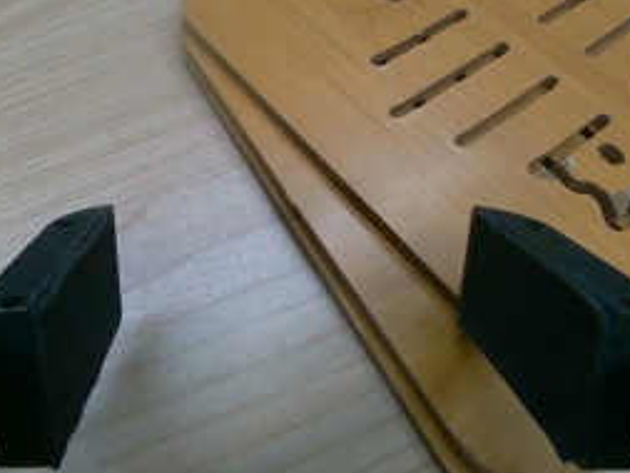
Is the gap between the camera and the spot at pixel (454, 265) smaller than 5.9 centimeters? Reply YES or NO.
NO
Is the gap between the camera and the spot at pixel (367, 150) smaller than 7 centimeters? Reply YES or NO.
NO
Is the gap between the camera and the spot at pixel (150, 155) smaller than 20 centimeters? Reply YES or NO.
YES
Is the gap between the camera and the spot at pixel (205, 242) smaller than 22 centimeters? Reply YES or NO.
YES
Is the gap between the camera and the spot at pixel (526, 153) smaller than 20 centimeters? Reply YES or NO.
YES
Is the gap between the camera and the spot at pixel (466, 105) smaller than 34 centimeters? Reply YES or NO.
YES
